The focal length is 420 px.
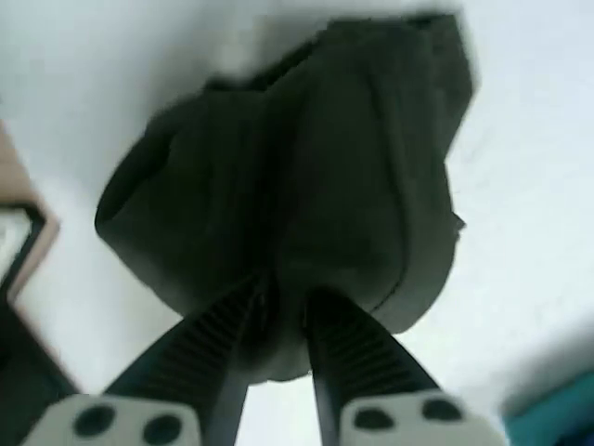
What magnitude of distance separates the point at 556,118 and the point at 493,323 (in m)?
0.125

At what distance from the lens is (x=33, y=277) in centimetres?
23.8

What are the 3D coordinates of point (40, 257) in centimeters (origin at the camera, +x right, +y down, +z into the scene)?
(-14.8, 1.9, 23.5)

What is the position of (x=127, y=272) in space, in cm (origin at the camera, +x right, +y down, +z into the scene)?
(-10.2, 2.8, 24.1)

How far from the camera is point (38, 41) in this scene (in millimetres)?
206

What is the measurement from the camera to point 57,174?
223mm

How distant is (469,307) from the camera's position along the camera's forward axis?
256 mm

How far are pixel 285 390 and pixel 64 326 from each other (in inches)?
5.46

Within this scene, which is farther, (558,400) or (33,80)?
(558,400)

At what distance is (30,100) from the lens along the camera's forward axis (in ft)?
0.699

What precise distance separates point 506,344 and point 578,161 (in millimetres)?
118

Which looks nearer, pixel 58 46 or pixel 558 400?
pixel 58 46

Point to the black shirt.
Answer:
(306,177)

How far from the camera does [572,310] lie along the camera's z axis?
260 millimetres

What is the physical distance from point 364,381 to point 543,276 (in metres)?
0.210

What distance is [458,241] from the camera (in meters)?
0.244

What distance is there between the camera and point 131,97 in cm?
21.5
